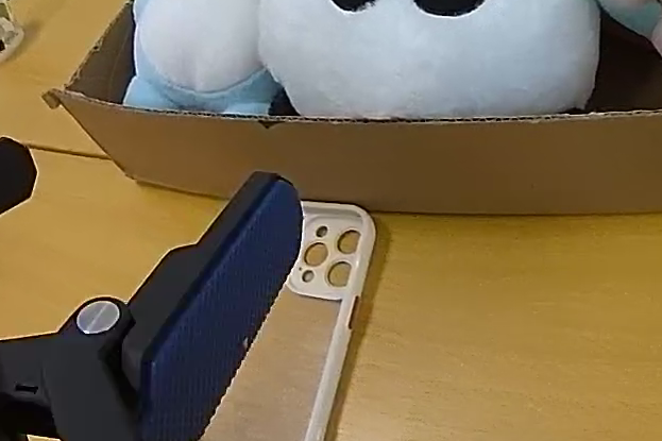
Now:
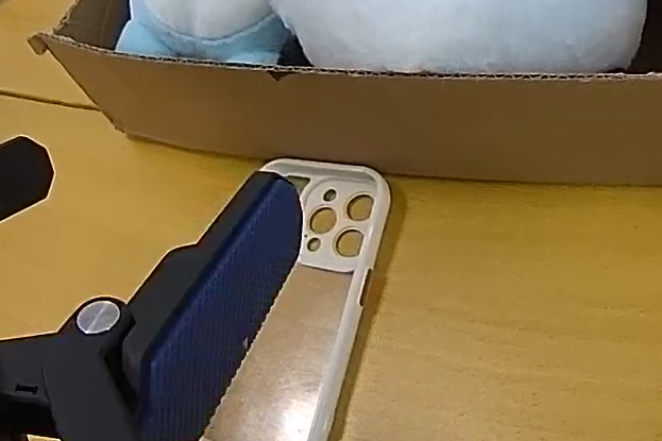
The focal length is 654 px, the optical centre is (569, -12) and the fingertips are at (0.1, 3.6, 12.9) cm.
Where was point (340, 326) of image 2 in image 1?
[331, 349]
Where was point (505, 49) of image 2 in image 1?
[465, 97]
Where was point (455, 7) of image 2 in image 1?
[419, 61]
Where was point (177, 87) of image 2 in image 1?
[180, 136]
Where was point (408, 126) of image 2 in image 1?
[387, 167]
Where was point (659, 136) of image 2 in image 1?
[611, 169]
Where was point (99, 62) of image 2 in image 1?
[108, 115]
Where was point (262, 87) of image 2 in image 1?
[255, 135]
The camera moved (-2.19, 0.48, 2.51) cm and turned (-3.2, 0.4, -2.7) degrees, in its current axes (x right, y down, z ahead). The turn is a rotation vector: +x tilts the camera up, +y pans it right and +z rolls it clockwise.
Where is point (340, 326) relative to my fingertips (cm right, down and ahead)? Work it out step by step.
Match in image 1: (331, 349)
Lens distortion: too large to triangulate
Depth ≈ 22.9 cm
Right of the camera ≈ -9.3 cm
Down from the camera ≈ 13.8 cm
From the fingertips = (right, down, depth) - fingertips = (-9.3, 13.8, 22.9) - (0.1, 3.6, 12.9) = (-9.4, 10.2, 10.0) cm
Would the fingertips close on that exact spot? no
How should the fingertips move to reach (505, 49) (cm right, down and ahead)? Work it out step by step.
Match in image 1: (465, 97)
Lens distortion: small
Corrected for the turn = (465, 97) rotated by (3.2, -0.4, 2.7) degrees = (457, 55)
Shift in x = 457 - 505 = -48 px
Pixels from centre = 457 - 569 = -112 px
Depth = (focal length * move right - pixels from centre * move ahead) / shift = (654 * (-2.19) - (-112) * 2.51) / (-48) = (-1432.26 - (-281.12)) / (-48) = -1151.14 / (-48) = 24.0 cm
Right of the camera = (x - centre x) * depth / focal length = (505 - 569) * 24.0 / 654 = -2.3 cm
Down from the camera = (y - centre y) * depth / focal length = (49 - (-12)) * 24.0 / 654 = 2.2 cm
From the fingertips = (right, down, depth) - fingertips = (-2.3, 2.2, 24.0) - (0.1, 3.6, 12.9) = (-2.4, -1.4, 11.1) cm
Would the fingertips close on that exact spot? no
